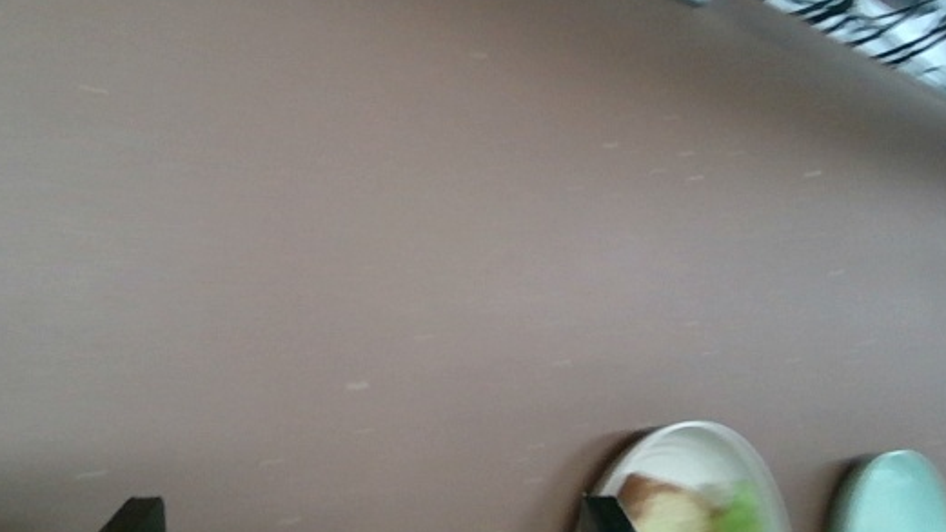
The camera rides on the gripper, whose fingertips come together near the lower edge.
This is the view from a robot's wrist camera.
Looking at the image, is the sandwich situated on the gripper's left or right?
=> right
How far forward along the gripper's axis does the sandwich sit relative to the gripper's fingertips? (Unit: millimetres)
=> 219
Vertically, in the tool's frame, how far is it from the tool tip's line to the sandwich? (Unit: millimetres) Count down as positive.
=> 116
